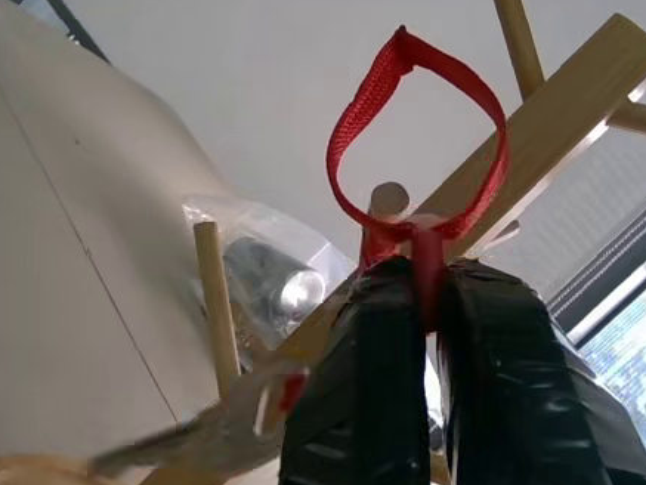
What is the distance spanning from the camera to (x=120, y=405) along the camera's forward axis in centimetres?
33.0

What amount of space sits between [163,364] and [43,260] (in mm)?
99

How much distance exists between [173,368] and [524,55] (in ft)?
1.02

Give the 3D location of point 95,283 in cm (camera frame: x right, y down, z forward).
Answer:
(-15.2, 2.7, 40.2)

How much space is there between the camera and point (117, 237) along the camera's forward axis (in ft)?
1.60

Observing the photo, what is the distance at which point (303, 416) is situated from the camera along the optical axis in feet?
0.21

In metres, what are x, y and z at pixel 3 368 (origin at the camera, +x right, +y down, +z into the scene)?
(-0.149, 0.059, 0.284)

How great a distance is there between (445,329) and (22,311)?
0.30m

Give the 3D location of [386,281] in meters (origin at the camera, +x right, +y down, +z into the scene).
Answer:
(0.009, 0.006, 0.085)

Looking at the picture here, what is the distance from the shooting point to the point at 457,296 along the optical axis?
0.08m

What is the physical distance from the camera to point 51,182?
1.504ft

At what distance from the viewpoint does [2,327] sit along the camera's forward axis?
0.30 metres

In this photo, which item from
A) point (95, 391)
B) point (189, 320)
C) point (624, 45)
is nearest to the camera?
point (624, 45)

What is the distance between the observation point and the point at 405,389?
0.06m

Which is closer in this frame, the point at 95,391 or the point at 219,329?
the point at 219,329

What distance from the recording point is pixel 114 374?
34.5cm

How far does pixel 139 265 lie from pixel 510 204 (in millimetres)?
386

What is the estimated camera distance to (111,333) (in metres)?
0.37

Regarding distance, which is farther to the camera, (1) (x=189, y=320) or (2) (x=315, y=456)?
(1) (x=189, y=320)

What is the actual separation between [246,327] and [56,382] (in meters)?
0.21

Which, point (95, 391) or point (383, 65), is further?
point (95, 391)

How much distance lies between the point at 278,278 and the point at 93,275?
0.17 meters

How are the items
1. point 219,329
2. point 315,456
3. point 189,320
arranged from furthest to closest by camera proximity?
point 189,320 > point 219,329 > point 315,456
